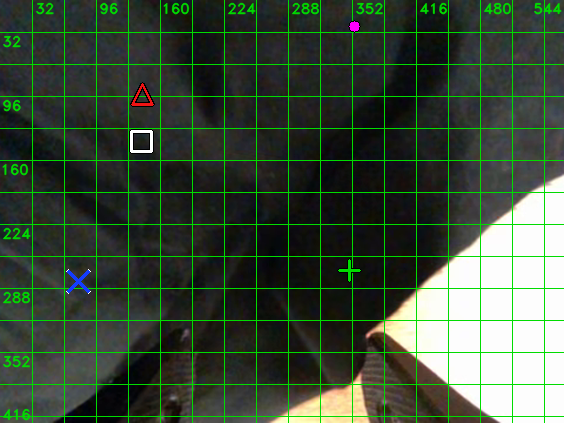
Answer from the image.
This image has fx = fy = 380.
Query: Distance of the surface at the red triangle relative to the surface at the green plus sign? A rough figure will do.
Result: about 3 in
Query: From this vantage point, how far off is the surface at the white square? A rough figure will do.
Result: about 5 in
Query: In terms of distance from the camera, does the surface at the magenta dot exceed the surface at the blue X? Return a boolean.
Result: false
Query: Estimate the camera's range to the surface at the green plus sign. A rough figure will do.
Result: about 5 in
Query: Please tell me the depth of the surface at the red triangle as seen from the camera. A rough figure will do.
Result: about 5 in
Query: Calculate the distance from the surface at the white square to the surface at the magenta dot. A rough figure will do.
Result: about 3 in
